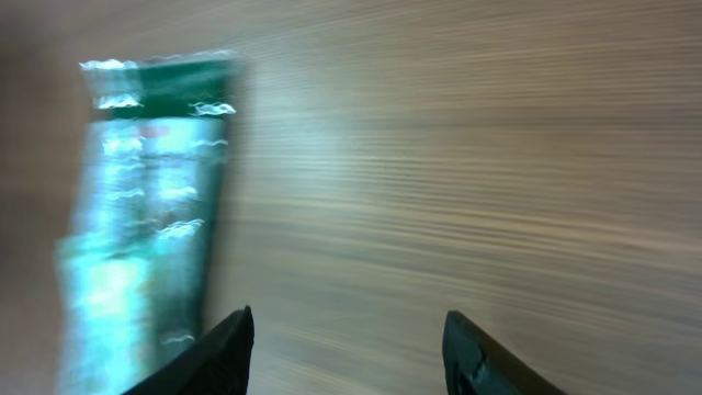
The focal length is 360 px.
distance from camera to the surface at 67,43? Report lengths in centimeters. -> Roughly 33 centimeters.
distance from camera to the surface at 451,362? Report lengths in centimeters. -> Roughly 9 centimeters.
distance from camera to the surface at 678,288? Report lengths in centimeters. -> Roughly 13 centimeters.
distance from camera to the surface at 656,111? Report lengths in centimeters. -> Roughly 13 centimeters.
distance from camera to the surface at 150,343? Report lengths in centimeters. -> Roughly 25 centimeters.
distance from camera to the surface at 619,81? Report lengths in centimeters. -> Roughly 14 centimeters.
